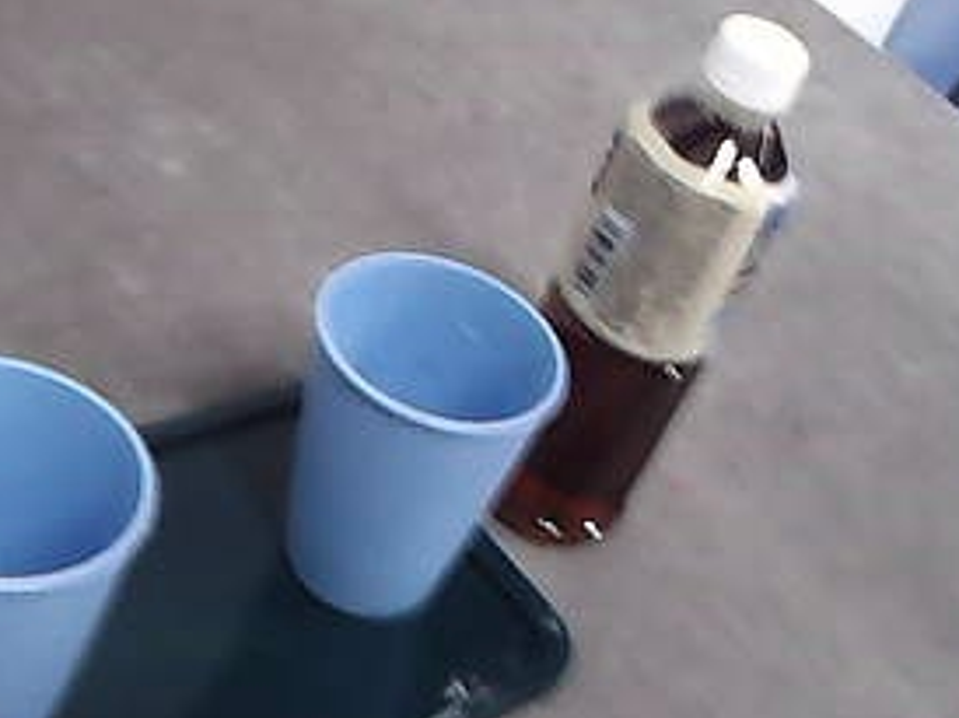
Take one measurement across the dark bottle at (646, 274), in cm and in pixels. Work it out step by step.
Real size ≈ 21.6 cm
Opposite edges: (508, 527), (781, 29)
Size in pixels = √((781 - 508)² + (527 - 29)²) = 568 px
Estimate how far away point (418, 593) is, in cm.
57.1
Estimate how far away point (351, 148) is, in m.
0.79
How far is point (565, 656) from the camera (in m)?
0.58
